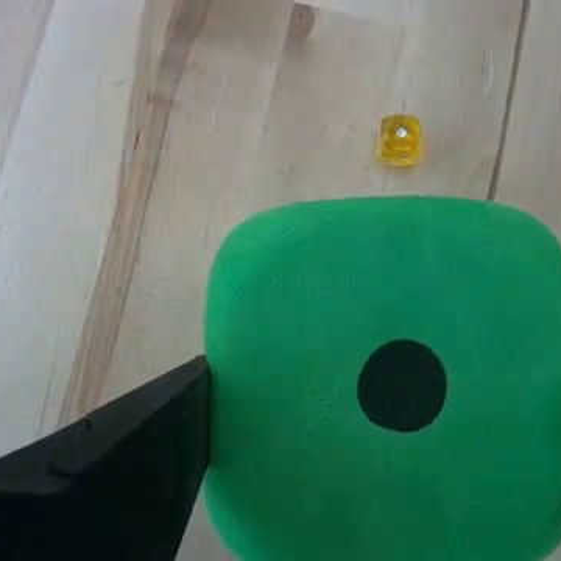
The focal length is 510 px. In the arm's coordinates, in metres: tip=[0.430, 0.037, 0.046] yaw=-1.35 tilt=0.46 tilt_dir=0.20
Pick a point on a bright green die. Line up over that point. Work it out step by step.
Bright green die: pixel (395, 320)
Spot straight below the gripper: (395, 372)
Error right in the image ~ -0.001 m
Error up in the image ~ 0.012 m
Image right, in the arm's axes = (cos(yaw), sin(yaw)) = (cos(-1.35), sin(-1.35)) = (0.219, -0.976)
Image up, in the arm's axes = (-sin(yaw), cos(yaw)) = (0.976, 0.219)
Move = error right * image right + error up * image up = -0.001 * (0.219, -0.976) + 0.012 * (0.976, 0.219) = (0.011, 0.004) m
Goal = tip + move = (0.430, 0.037) + (0.011, 0.004) = (0.441, 0.041) m
Length of the move = sqrt(0.011**2 + 0.004**2) = 0.012 m
Lined up before moving (within 0.02 m)? 0.012 < 0.02, so yes
